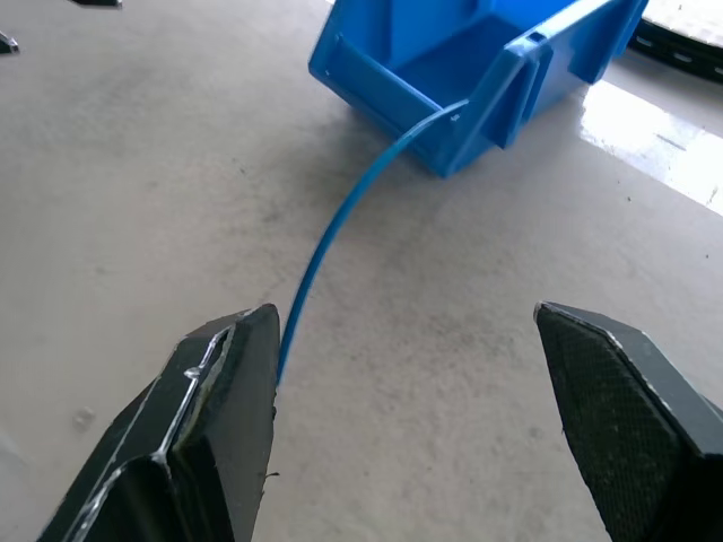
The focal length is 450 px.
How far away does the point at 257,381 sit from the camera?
8.1cm

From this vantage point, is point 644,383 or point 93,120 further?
point 93,120

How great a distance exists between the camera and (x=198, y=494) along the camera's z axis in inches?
2.37

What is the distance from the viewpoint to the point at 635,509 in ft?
0.216

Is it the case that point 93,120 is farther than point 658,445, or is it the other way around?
point 93,120

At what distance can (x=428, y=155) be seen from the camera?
24.7 centimetres

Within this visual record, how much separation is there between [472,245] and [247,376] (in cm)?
18.6

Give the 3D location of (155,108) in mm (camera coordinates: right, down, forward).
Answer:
(-141, -114, 310)

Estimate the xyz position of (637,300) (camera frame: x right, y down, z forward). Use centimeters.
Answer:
(13.8, 1.4, 21.6)

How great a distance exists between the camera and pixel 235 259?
0.823 feet

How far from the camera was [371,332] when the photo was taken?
0.736 feet

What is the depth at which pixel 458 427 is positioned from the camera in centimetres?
19.6

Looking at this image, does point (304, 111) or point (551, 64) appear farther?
point (304, 111)

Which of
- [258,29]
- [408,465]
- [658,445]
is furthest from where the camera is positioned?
[258,29]

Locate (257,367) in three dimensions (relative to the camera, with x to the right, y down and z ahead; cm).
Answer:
(-1.8, 1.8, 8.1)

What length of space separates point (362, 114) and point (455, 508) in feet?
0.777

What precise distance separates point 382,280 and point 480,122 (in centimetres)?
9.4

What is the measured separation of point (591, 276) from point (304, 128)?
19.7 cm

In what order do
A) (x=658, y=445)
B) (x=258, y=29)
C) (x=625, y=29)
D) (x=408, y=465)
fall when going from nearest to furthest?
(x=658, y=445) → (x=408, y=465) → (x=625, y=29) → (x=258, y=29)

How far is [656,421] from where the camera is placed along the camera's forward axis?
0.201 feet

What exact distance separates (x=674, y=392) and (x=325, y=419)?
0.161 m

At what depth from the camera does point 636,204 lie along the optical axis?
242mm

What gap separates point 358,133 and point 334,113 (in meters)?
0.026
